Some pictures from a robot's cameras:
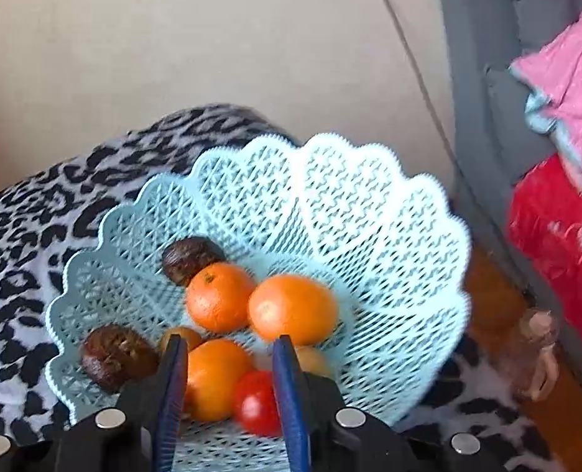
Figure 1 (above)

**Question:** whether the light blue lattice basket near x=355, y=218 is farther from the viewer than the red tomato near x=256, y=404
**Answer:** Yes

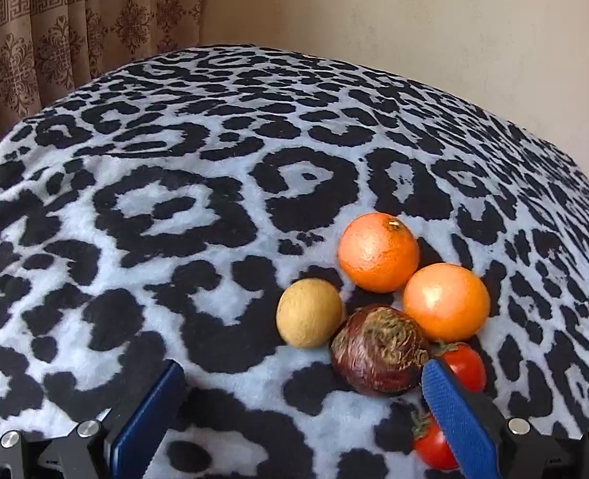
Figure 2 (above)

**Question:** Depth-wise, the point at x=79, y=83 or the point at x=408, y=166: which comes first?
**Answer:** The point at x=408, y=166

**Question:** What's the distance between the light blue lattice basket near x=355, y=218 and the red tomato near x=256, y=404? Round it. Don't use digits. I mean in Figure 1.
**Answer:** Fourteen centimetres

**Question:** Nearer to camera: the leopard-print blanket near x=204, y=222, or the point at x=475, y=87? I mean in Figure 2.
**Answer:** The leopard-print blanket near x=204, y=222

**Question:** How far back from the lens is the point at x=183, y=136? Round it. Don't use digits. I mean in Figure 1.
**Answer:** Forty-four centimetres

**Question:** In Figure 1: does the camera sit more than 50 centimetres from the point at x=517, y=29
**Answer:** Yes

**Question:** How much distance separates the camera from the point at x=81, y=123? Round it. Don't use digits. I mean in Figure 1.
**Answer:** Ninety centimetres

